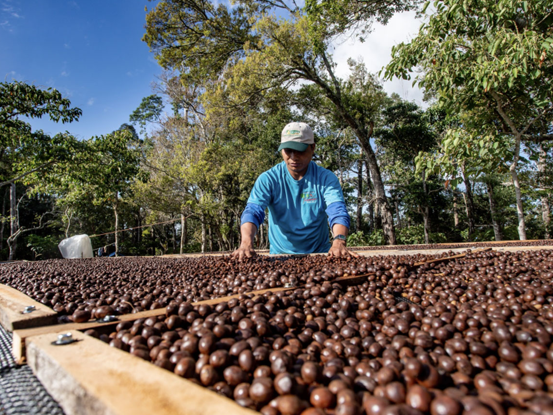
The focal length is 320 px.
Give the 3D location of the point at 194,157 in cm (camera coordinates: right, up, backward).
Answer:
(-451, 271, -1741)

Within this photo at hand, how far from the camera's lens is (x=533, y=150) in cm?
965

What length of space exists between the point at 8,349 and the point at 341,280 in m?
1.72

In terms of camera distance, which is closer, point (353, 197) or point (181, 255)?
point (181, 255)

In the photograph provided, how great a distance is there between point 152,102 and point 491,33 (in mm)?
29598

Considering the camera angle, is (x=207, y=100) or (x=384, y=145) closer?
(x=207, y=100)

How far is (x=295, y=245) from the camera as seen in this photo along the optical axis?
4130 millimetres

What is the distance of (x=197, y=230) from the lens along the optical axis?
26912 mm

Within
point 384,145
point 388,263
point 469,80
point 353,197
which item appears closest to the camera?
point 388,263

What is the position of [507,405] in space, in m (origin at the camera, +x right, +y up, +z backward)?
(0.52, -0.45, -0.76)

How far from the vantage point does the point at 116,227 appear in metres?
17.4

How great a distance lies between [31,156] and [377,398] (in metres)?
13.0

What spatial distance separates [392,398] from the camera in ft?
2.64

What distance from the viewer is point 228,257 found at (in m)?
3.63

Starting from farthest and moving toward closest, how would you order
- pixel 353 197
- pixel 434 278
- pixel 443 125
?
pixel 353 197 → pixel 443 125 → pixel 434 278

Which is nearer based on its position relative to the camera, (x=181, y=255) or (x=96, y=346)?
(x=96, y=346)

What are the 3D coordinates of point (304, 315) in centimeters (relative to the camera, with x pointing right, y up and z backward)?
(13, -51, -153)

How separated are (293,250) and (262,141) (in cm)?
1634

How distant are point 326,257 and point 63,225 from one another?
27902mm

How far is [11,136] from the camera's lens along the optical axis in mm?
9947

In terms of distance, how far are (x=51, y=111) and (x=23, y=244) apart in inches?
796

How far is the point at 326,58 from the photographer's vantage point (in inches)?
525

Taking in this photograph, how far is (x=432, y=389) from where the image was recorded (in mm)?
897
